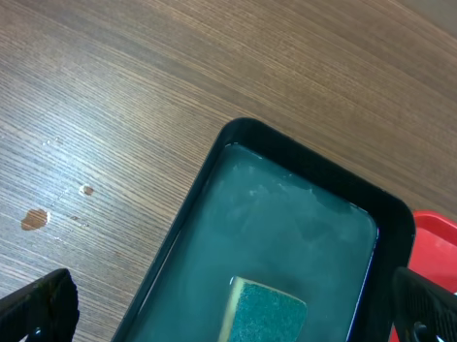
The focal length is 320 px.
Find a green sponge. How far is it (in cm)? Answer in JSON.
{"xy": [266, 313], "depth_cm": 23.0}
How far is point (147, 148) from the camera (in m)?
0.27
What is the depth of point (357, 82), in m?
0.34
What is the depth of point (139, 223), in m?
0.25
